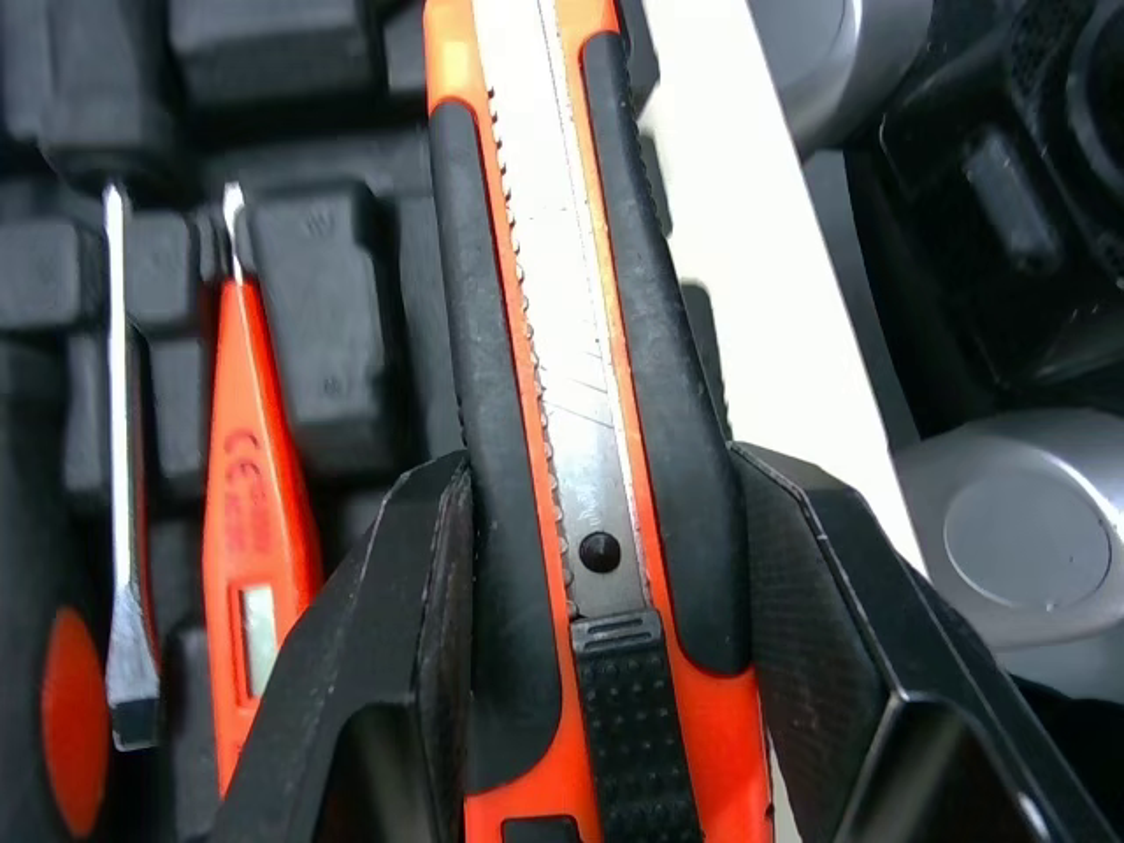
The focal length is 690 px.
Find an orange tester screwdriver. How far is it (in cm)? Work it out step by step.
Position in the image: (264, 571)
Endpoints: (207, 490), (304, 485)
Span in the image = √((304 - 207)² + (490 - 485)²) = 97 px
True span ≈ 1.4 cm
Distance from the camera = focal length · true span / span in the image = 690 · 1.4 / 97 = 10.0 cm
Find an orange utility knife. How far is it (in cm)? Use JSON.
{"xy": [615, 715], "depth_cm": 8.4}
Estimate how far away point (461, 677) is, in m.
0.08
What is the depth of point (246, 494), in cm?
10.4
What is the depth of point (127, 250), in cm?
11.3
